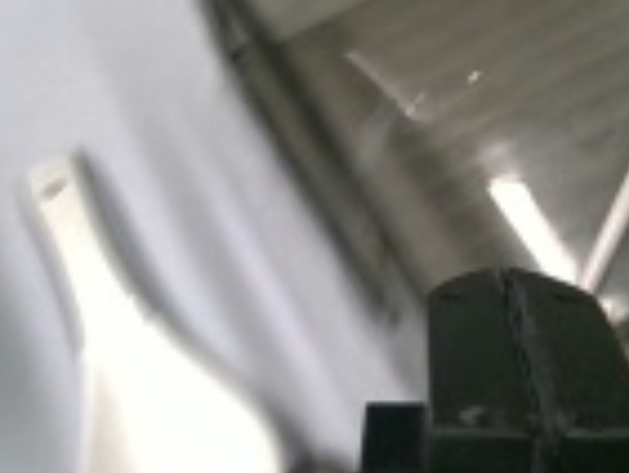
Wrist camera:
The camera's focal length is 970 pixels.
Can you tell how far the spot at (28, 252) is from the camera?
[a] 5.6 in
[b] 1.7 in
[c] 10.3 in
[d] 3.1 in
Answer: c
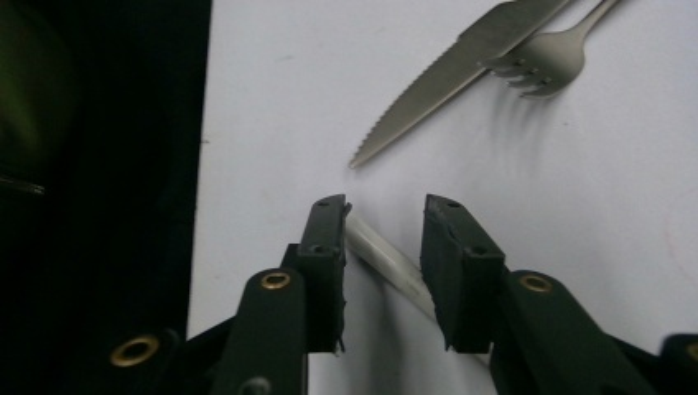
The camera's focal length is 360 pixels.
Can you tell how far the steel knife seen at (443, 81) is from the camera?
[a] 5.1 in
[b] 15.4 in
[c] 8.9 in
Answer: a
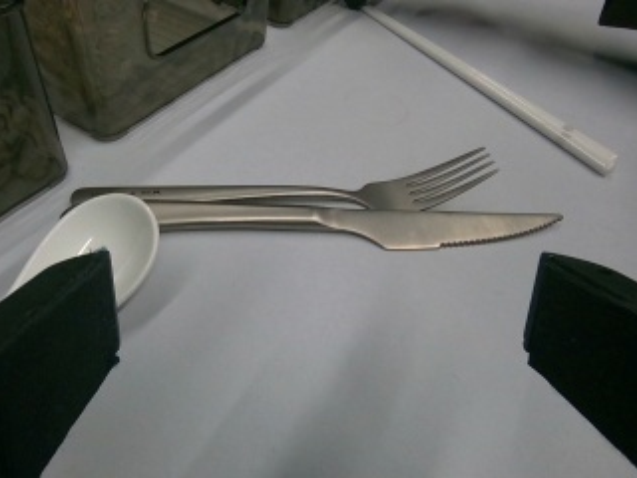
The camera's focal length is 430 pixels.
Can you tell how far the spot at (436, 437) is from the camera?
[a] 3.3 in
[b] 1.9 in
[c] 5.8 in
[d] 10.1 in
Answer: c
